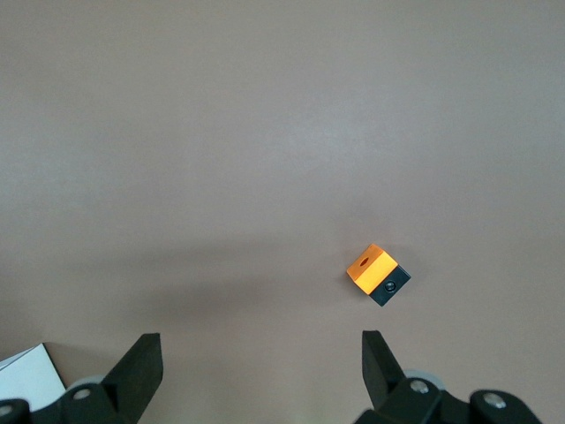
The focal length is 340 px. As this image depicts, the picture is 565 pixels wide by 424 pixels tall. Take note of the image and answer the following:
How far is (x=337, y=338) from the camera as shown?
0.647 metres

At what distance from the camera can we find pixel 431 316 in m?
0.643

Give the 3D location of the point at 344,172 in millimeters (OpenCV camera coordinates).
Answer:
(108, -73, 615)

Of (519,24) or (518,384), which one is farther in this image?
(518,384)

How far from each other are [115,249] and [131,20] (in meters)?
0.405

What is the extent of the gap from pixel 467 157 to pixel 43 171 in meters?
0.766

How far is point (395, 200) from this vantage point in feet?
2.035

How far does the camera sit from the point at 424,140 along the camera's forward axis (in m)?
0.610

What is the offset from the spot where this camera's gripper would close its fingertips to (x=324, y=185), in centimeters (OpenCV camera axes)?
(8.2, -10.9, 45.4)

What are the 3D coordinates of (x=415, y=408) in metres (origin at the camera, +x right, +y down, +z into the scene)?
(0.038, 0.056, 0.097)

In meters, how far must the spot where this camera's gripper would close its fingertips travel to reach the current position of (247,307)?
0.494

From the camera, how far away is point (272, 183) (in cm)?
61.7

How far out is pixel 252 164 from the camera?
2.012ft

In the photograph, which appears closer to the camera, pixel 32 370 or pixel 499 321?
pixel 32 370

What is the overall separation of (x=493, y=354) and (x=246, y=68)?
0.708 meters

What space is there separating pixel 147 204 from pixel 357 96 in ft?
1.389

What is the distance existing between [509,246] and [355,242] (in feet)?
0.949

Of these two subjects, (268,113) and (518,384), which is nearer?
(268,113)

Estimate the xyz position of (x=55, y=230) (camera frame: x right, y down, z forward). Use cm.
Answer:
(-42.2, 3.2, 62.2)

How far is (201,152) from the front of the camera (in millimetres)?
611

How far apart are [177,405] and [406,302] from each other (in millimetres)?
484

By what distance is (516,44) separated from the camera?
0.593m

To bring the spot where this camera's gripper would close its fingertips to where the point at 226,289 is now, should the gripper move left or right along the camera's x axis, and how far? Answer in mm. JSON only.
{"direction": "left", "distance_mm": 98}

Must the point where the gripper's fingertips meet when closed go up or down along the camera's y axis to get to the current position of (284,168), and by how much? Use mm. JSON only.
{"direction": "up", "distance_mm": 141}

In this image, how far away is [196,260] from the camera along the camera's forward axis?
2.067ft
